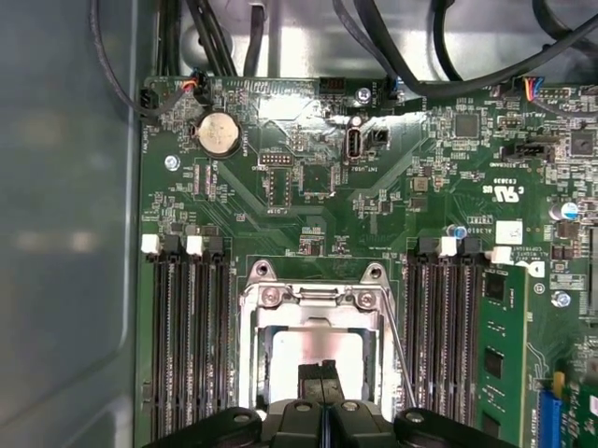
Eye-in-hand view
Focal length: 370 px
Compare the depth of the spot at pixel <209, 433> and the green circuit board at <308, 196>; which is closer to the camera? the spot at pixel <209, 433>
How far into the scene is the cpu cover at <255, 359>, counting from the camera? 17.7 centimeters
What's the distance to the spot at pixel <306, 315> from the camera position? 17.7 centimeters
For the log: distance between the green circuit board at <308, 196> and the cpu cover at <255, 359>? 8.3 centimeters
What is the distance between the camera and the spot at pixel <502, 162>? 18.3 centimeters
